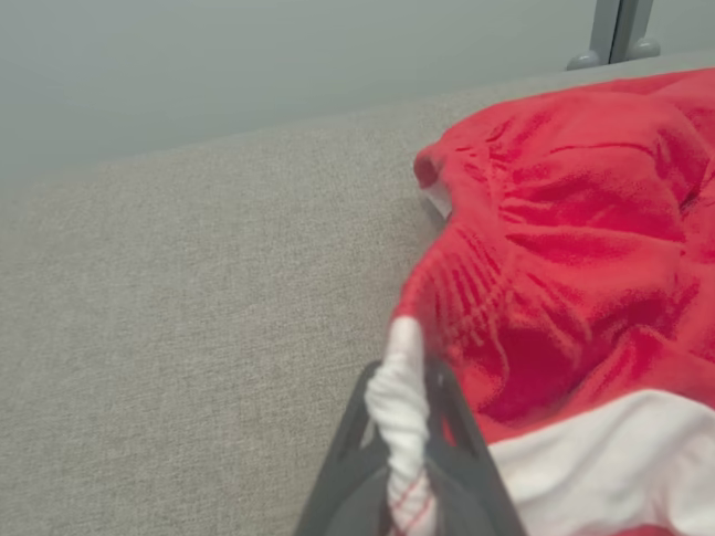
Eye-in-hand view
closest between pixel (256,58) and pixel (388,196): Pixel (388,196)
pixel (273,219) depth: 27 cm
estimated depth of pixel (249,371): 20 cm
measured depth of pixel (598,207): 15 cm
